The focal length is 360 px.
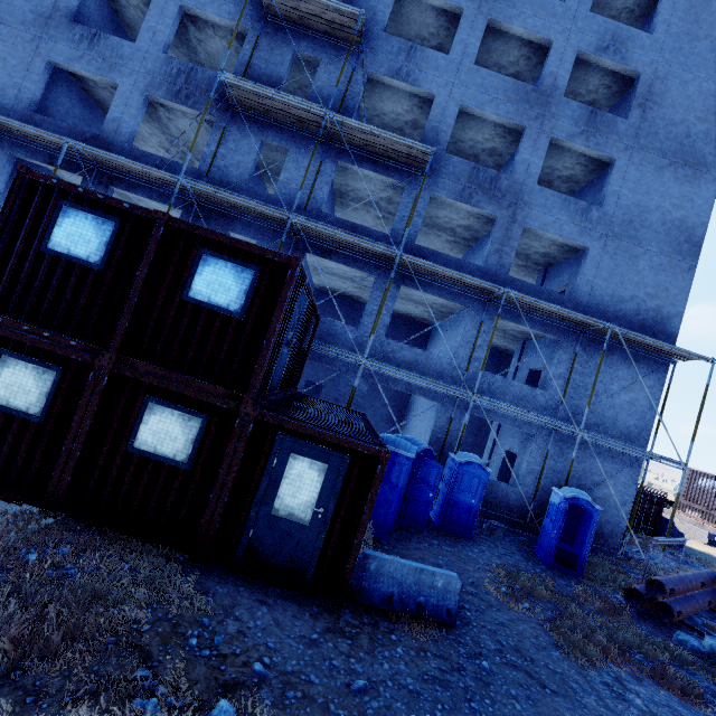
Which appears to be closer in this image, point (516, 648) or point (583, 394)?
point (516, 648)

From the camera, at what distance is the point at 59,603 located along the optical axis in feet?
13.8

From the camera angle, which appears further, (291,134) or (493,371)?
(493,371)

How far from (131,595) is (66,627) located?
0.74 metres

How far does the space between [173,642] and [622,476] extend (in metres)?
16.4

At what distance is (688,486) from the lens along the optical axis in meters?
27.1

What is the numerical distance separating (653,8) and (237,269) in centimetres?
2401

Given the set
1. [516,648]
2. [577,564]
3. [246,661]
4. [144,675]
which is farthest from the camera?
[577,564]

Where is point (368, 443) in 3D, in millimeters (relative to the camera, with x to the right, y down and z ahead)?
(189, 1520, 6359)

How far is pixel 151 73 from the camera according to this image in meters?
14.2

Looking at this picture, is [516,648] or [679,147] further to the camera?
[679,147]

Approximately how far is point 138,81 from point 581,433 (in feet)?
70.6

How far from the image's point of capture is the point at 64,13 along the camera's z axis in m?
14.2

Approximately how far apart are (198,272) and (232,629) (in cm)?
526

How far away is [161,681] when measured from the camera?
12.1 ft

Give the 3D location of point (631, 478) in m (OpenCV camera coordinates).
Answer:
(10.96, 4.82, 14.34)

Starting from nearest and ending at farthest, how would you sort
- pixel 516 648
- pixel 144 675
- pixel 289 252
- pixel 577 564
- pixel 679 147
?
pixel 144 675, pixel 516 648, pixel 577 564, pixel 289 252, pixel 679 147

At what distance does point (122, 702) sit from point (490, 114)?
63.0ft

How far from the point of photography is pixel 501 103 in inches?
585

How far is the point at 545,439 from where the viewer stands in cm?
1427

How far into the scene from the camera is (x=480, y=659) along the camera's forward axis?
566 cm

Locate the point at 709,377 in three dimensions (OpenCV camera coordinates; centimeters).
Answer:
(1265, 70, 1287)

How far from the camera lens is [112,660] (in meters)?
3.74
